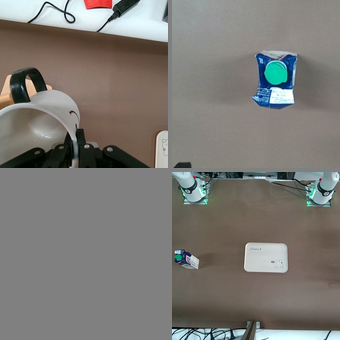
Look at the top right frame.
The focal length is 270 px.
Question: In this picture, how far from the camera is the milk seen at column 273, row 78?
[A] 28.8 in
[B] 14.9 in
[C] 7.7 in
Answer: B

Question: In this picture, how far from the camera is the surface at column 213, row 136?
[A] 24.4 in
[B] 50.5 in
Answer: A

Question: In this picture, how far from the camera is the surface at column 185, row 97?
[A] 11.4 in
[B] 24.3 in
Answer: B

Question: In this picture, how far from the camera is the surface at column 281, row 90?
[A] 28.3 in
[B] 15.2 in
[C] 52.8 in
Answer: B

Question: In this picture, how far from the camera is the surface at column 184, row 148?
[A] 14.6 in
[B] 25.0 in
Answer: B

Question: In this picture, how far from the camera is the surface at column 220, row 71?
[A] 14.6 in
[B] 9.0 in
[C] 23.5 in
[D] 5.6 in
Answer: C

